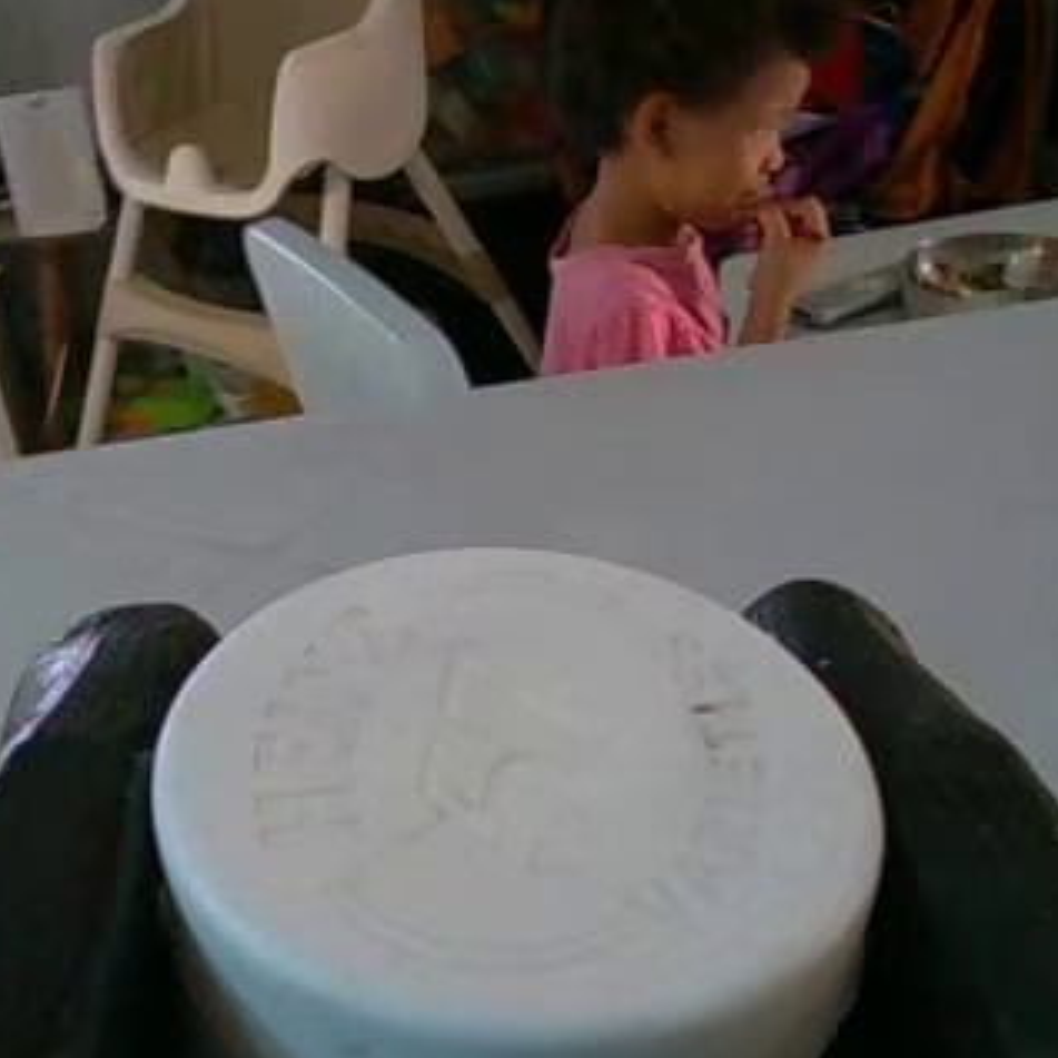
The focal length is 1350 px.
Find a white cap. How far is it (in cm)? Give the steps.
Pixel: (522, 836)
Edge pixels: (178, 909), (866, 909)
Apparent size = 866 − 178 = 688 px
Physical size ≈ 3.2 cm
Depth = focal length × physical size / apparent size = 1350 × 3.2 / 688 = 6.3 cm
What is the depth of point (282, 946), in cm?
6.1
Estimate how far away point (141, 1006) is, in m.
0.06
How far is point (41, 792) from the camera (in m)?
0.07
